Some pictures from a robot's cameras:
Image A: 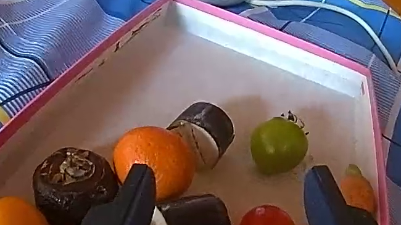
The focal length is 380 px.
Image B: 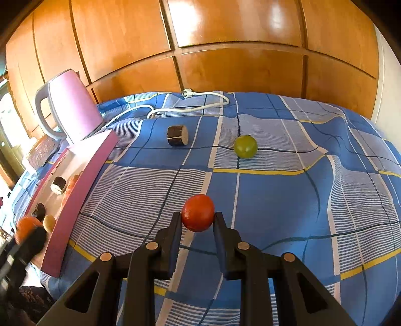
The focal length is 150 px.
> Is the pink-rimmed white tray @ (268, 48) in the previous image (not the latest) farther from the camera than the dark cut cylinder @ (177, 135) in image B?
yes
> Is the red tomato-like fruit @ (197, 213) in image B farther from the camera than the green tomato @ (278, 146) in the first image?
no
